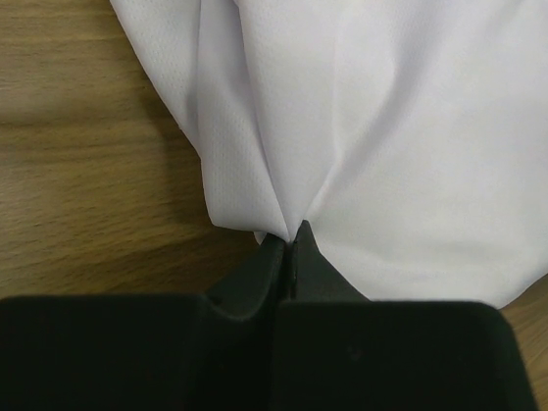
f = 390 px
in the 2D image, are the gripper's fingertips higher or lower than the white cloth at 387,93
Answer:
lower
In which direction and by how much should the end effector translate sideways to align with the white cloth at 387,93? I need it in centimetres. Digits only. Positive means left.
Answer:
-3.9
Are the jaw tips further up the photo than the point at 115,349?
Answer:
yes
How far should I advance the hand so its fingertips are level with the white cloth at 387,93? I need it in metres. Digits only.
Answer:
0.046
